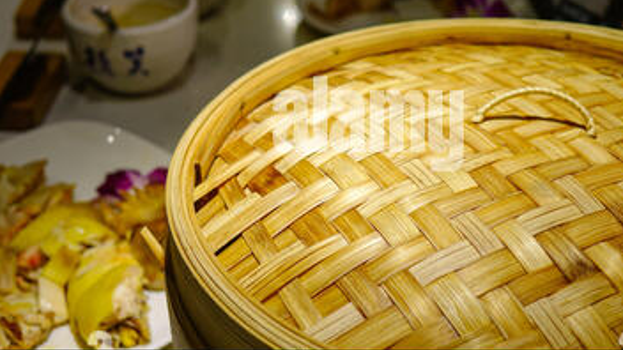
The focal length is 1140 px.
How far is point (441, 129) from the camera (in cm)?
68.5
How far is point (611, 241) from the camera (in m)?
0.643
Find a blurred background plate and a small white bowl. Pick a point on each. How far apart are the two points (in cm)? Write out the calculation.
Blurred background plate: at (413, 6), depth ≈ 108.5 cm
Small white bowl: at (133, 43), depth ≈ 95.0 cm
Offset across the image ≈ 24.3 cm
Depth offset = 108.5 − 95.0 = 13.5 cm
Straight-line distance = √(offset across the image² + depth offset²) = √(24.3² + 13.5²) = 27.8 cm
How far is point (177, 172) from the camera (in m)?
0.668
